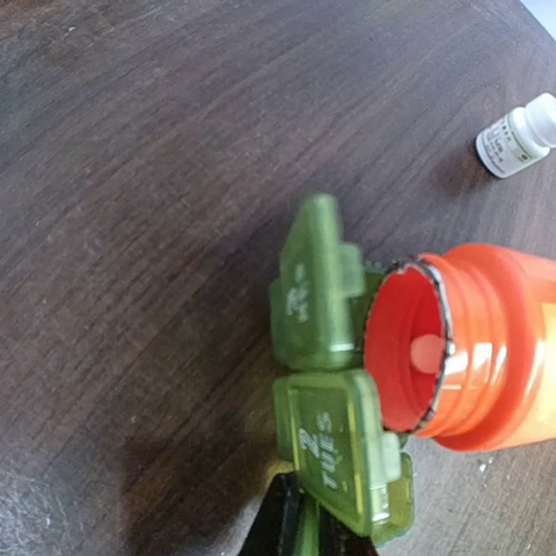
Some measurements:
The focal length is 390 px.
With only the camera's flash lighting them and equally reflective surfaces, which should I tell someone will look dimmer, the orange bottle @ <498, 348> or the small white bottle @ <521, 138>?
The small white bottle
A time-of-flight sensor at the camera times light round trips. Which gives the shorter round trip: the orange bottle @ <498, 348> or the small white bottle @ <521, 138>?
The orange bottle
